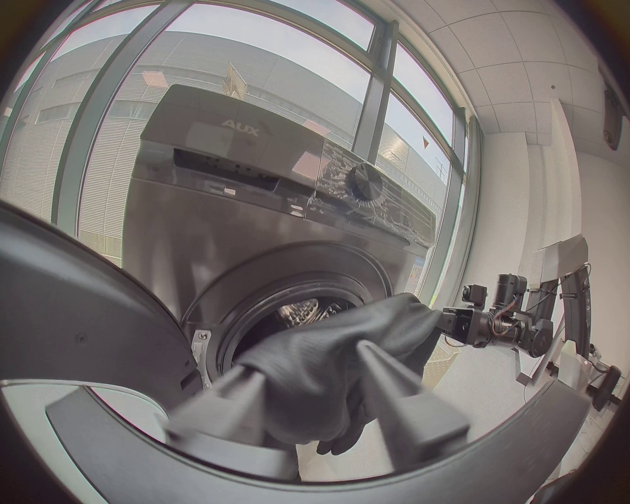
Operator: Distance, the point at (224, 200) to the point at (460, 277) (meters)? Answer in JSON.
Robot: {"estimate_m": 2.45}
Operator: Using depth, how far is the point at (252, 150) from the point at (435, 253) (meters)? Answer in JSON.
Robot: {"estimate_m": 2.07}
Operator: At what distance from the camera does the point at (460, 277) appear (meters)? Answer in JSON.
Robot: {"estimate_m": 1.68}
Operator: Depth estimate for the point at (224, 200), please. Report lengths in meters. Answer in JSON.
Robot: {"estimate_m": 0.17}
